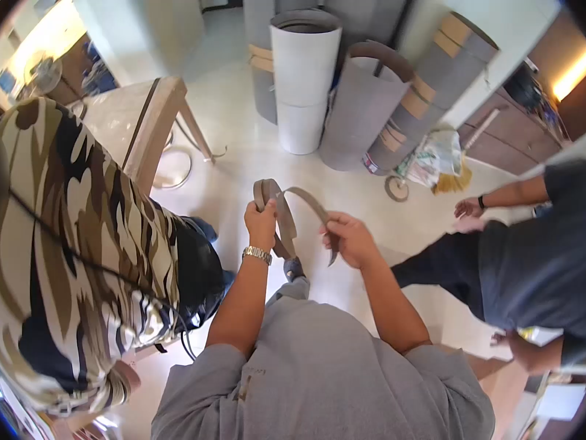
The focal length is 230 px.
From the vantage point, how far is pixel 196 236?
50.2 cm

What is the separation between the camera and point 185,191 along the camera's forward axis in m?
1.459

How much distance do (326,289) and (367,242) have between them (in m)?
0.941

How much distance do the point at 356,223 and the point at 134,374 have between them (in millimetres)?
569

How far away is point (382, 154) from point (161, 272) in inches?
54.51

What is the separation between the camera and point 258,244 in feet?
1.523

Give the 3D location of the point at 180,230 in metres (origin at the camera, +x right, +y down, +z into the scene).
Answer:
(-0.262, 0.024, 0.479)

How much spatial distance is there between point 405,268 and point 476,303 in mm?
423

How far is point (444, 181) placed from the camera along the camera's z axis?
1.596m

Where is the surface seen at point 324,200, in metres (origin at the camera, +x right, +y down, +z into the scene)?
(0.204, -0.125, 1.439)

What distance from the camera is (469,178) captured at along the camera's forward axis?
4.851ft

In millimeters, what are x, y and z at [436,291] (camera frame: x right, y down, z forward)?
(1110, 546, 1427)

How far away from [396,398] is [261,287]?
0.324 meters

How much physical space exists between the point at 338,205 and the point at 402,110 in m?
0.712

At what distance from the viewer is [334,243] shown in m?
0.456

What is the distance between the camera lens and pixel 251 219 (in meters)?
0.492

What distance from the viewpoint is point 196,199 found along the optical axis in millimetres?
1435

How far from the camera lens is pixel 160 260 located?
14.53 inches
